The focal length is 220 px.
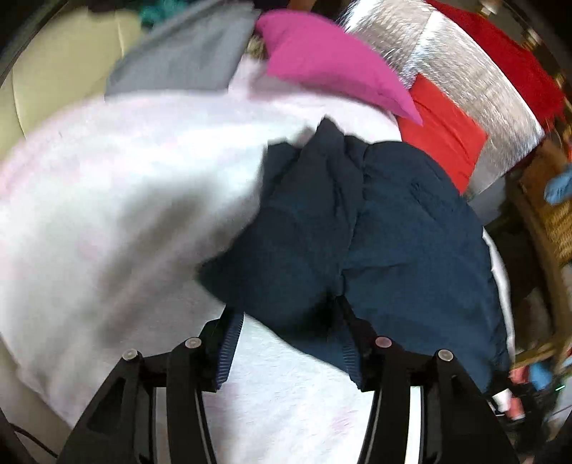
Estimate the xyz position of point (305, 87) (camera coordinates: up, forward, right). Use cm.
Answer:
(35.3, 39.7, 4.5)

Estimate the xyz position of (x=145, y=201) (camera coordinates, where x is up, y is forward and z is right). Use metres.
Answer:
(0.042, 0.181, -0.137)

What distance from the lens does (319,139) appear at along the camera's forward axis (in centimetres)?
22.5

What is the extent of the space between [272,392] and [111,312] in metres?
0.142

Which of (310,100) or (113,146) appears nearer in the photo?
(113,146)

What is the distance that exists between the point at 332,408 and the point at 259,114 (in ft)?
1.402

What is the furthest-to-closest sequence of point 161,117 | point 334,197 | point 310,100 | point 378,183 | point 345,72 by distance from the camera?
point 310,100 > point 345,72 > point 161,117 > point 378,183 > point 334,197

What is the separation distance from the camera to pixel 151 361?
6.7 cm

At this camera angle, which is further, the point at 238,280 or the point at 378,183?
the point at 378,183

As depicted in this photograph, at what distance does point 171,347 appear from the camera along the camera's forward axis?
5.30 inches

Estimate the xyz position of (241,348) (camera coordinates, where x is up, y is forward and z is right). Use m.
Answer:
(-0.080, 0.153, -0.034)

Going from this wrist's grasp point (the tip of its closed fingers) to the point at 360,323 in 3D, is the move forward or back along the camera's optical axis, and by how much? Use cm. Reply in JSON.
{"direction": "back", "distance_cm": 3.9}

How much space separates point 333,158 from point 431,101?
30.25 inches

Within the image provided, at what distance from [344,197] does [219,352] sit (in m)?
0.153

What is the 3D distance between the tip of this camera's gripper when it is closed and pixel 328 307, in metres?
0.027

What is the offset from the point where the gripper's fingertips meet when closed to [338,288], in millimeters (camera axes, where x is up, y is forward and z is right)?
(6, 11, 36)

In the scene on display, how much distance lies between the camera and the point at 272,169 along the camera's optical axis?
0.207 metres

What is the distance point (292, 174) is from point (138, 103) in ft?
1.084

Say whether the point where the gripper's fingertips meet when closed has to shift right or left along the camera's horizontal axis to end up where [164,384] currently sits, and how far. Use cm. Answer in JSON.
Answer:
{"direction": "left", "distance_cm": 4.6}

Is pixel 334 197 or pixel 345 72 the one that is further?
pixel 345 72

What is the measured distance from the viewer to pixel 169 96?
0.961 feet

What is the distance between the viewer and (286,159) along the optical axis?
0.215 metres

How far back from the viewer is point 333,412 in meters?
0.147

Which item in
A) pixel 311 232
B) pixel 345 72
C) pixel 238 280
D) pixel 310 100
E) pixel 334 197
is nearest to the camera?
pixel 238 280

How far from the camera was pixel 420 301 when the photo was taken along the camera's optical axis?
0.523 feet

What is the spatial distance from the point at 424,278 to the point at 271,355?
5.94 inches

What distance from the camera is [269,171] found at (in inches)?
8.13
